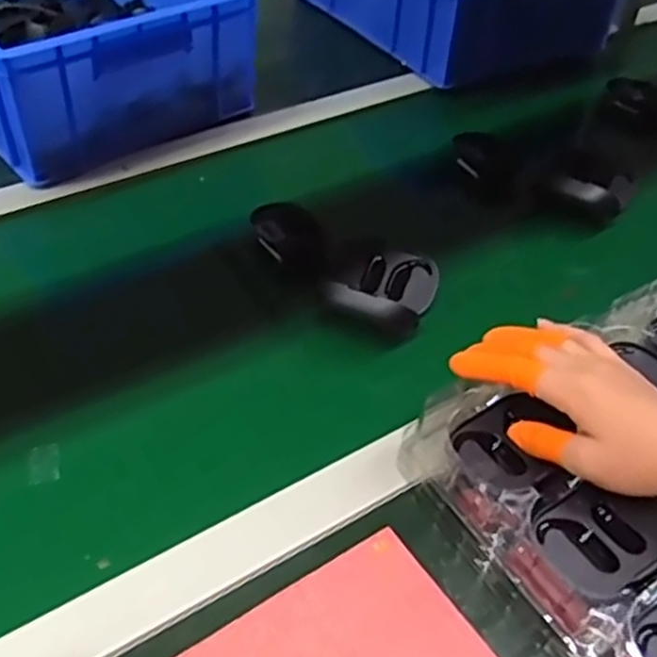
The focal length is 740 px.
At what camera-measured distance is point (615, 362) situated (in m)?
0.482

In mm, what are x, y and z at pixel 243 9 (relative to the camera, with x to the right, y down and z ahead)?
(-90, -337, 764)

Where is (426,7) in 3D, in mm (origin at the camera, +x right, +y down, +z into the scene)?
(119, -390, 888)

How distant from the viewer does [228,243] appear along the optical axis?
2.268 ft

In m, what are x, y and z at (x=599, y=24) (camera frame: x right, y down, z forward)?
(0.356, -0.401, 0.976)

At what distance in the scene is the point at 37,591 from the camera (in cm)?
62.6

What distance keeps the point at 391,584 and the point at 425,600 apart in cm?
2.1

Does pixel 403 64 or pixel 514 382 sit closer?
pixel 514 382

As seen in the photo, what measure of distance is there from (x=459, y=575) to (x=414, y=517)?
0.045 meters

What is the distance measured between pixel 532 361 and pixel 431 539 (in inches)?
5.17

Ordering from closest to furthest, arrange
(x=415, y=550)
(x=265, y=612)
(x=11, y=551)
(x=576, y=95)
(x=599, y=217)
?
1. (x=265, y=612)
2. (x=415, y=550)
3. (x=11, y=551)
4. (x=599, y=217)
5. (x=576, y=95)

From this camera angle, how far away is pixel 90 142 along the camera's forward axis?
732 millimetres

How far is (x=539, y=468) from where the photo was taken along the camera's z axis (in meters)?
0.478

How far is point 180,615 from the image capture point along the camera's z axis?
42.6 centimetres

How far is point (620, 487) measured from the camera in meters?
0.448

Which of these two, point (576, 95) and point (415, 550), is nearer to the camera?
point (415, 550)

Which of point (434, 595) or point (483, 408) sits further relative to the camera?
point (483, 408)

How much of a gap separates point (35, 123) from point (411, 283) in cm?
38.2

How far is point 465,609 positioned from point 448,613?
0.027m

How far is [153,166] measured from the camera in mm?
757

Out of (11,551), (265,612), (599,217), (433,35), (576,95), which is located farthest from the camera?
(576,95)

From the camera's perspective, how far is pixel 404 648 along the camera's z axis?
42.7 cm

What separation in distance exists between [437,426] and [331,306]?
0.162 metres
